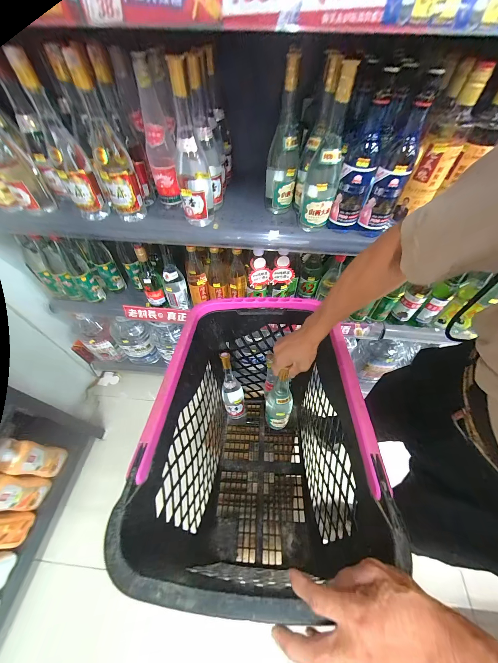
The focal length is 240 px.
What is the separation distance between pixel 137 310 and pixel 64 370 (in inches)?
22.04

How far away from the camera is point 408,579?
0.245 metres

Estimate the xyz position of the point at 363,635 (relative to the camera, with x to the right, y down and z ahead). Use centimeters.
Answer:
(10.4, 27.6, 21.7)

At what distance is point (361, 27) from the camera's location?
11.88 inches

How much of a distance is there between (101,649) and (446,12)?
1.892m

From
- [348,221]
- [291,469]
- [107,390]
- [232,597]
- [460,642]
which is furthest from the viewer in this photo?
[107,390]

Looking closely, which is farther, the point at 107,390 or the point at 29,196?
the point at 107,390

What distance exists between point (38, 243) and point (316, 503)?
1.052 m

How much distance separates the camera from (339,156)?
453 mm

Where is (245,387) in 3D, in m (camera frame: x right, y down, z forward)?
(-0.013, 0.196, 0.830)

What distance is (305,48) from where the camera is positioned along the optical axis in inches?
15.83

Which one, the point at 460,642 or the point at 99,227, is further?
the point at 99,227

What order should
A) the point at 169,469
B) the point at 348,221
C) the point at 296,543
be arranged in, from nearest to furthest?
1. the point at 169,469
2. the point at 348,221
3. the point at 296,543

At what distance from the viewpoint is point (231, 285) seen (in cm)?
74.9

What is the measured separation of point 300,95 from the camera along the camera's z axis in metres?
0.536

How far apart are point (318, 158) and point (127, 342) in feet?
2.925

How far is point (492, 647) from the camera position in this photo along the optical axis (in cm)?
19.9

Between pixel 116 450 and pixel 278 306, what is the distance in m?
1.043

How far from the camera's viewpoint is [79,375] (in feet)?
3.704

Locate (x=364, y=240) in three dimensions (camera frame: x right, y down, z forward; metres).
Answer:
(0.272, -0.214, 0.562)

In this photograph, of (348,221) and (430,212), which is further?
(348,221)

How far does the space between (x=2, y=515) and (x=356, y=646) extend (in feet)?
3.288

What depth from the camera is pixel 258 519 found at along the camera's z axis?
677 mm
